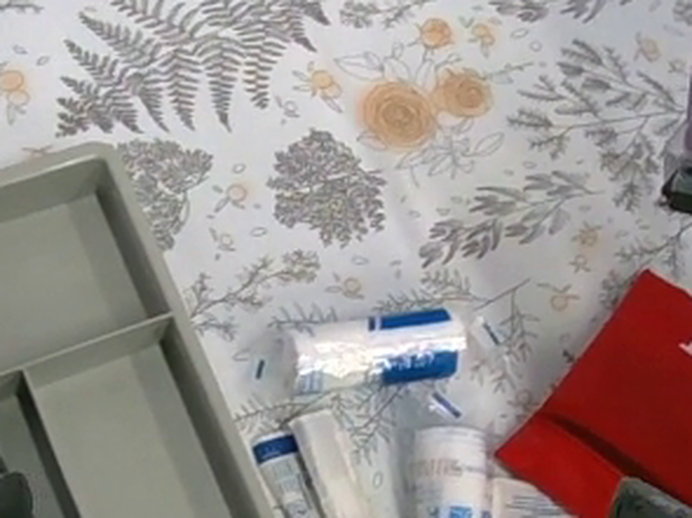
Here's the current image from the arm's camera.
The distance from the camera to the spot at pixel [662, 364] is 49 cm.
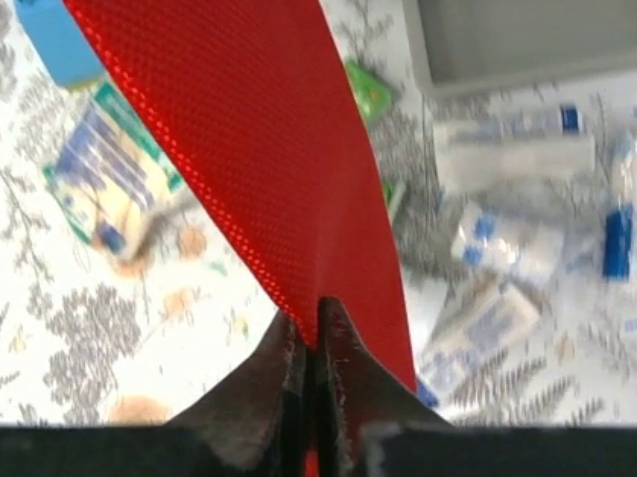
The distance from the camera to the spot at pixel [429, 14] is 38 cm.
